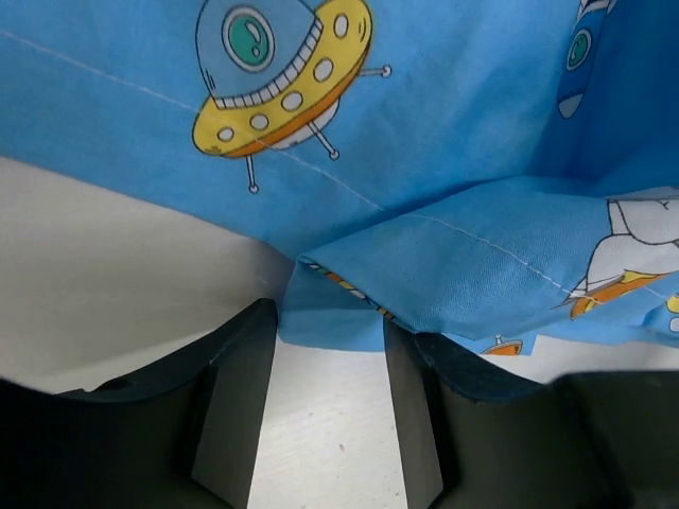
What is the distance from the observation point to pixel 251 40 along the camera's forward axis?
0.342 feet

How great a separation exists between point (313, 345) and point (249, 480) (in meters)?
0.05

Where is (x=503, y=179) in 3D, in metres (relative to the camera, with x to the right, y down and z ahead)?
(0.050, -0.025, 0.129)

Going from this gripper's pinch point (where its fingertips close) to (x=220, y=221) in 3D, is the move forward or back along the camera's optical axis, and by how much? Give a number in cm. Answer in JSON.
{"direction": "back", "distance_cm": 2.3}

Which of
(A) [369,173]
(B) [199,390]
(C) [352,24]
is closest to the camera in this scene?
(B) [199,390]

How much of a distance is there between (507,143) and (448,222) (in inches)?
1.38

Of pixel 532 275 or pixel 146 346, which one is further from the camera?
pixel 146 346

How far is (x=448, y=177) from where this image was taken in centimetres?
12.6

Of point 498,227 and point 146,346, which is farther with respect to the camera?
point 146,346

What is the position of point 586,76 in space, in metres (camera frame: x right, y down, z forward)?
(0.075, -0.057, 0.127)

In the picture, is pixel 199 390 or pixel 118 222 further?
pixel 118 222

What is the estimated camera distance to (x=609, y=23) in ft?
0.39

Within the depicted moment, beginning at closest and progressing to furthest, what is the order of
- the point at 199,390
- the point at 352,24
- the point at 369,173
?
the point at 199,390, the point at 352,24, the point at 369,173

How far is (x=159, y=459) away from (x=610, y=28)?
0.15 meters

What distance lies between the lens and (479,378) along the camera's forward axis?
7.5 centimetres

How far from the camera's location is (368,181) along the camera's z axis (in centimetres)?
12.5

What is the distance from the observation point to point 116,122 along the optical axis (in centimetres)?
10.4

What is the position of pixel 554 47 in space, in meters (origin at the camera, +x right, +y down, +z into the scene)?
(0.060, -0.061, 0.117)

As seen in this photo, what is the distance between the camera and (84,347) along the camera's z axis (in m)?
0.12

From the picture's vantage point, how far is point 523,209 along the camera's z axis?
11.4 cm

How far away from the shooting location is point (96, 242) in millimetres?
114

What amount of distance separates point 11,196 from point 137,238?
3.0 centimetres

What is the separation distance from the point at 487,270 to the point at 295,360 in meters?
0.09

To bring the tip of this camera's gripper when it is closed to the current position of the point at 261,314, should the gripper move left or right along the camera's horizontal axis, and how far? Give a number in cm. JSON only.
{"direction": "left", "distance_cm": 1.9}

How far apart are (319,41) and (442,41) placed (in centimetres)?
3.1

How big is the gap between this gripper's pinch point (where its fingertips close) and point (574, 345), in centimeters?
19.2

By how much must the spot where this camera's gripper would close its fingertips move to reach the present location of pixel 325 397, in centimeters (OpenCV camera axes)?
(-0.2, 4.3, 3.1)
